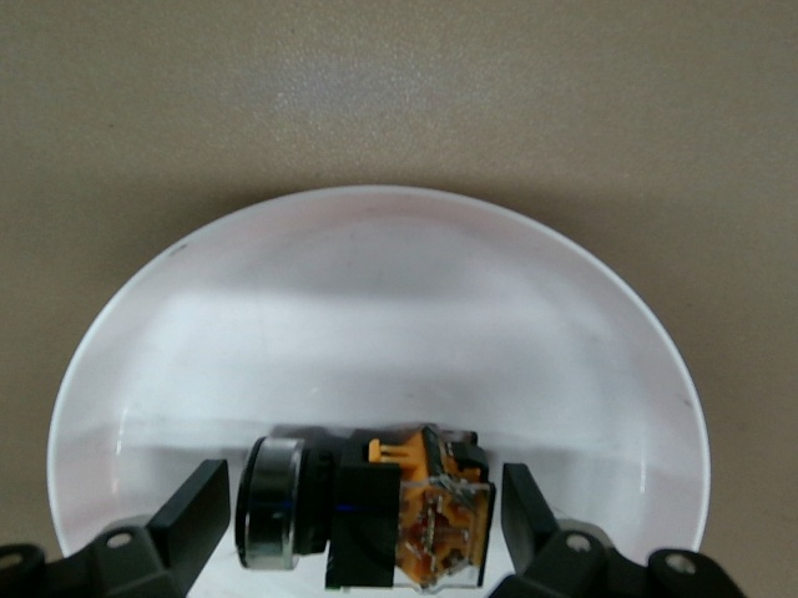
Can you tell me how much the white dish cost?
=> Can't tell from a photo.
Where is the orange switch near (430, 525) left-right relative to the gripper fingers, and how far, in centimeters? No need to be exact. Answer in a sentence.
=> For the fingers to line up with the orange switch near (430, 525), the hand should shift 2 cm right.
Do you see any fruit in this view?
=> No, I don't see any fruit.
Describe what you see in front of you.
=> A white round dish sits on a plain tan surface. In it lies a black and orange electrical part with a shiny metal ring at one end and a clear plastic cover at the other. My two black gripper fingers are on either side of the part.
